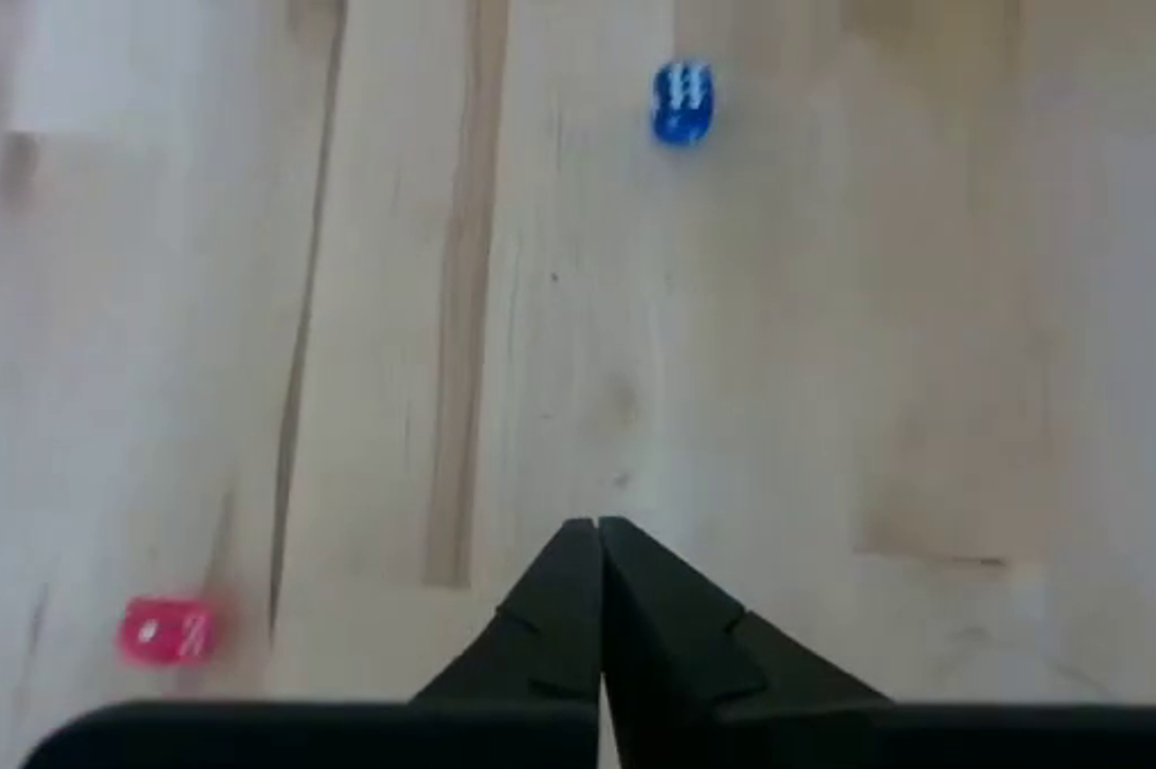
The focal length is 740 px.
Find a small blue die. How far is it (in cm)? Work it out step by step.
Pixel: (686, 78)
Endpoints: (682, 62), (682, 146)
Size in the image = 146 - 62 = 84 px
Physical size ≈ 1.9 cm
Distance from the camera = focal length * physical size / size in the image = 740 * 1.9 / 84 = 16.7 cm
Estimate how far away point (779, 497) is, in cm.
16.9
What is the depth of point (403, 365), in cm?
17.8
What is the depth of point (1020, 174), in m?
0.182
